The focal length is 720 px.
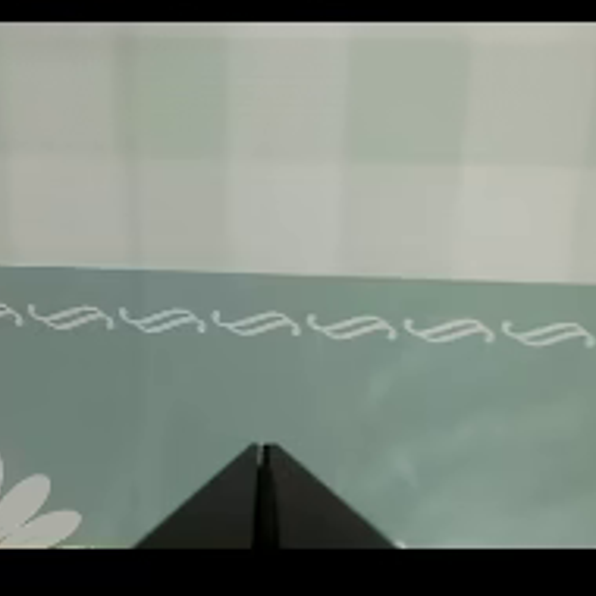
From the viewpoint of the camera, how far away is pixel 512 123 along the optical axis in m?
0.260

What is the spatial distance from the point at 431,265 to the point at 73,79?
0.147 metres

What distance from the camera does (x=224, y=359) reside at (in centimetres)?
28.3

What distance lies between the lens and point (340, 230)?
0.886ft

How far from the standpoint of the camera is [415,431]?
29.0 centimetres

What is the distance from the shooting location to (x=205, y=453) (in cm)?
29.6

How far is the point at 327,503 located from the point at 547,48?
0.596 feet

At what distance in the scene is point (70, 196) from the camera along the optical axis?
0.874 feet

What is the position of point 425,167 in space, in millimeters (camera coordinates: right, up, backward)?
(46, 47, -264)

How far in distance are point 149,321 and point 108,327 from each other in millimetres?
17

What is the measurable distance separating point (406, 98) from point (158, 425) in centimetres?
15.9

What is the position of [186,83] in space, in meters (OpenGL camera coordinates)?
(-0.040, 0.077, -0.257)

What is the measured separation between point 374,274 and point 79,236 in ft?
0.371

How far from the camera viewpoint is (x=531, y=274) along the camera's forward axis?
0.274m

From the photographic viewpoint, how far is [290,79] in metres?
0.257

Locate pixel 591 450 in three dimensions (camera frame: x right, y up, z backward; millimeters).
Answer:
(116, -60, -290)

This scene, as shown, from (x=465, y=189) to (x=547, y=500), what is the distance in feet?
0.431

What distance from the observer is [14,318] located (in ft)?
0.918
